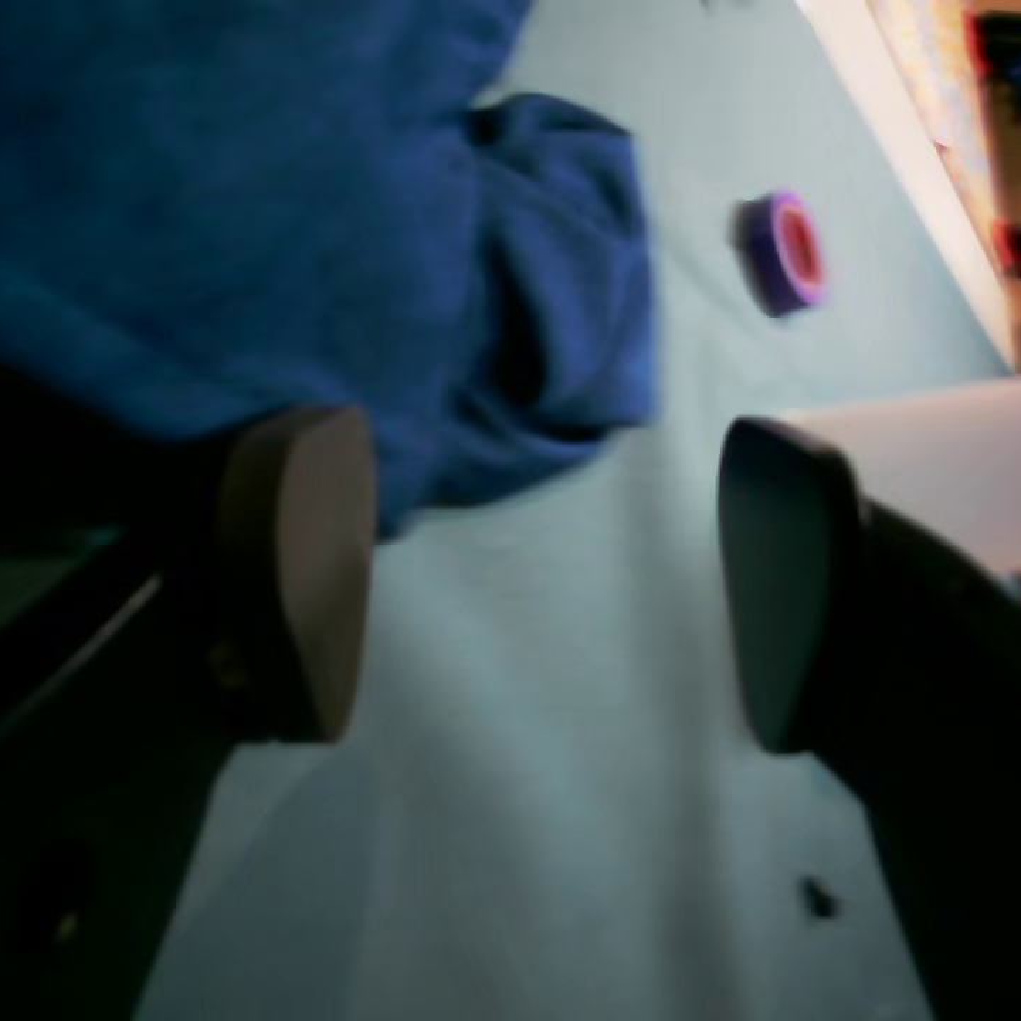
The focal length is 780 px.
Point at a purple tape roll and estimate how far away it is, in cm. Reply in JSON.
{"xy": [782, 246], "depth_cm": 32.3}
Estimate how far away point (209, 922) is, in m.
0.118
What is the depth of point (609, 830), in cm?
19.6
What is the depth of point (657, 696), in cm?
22.1
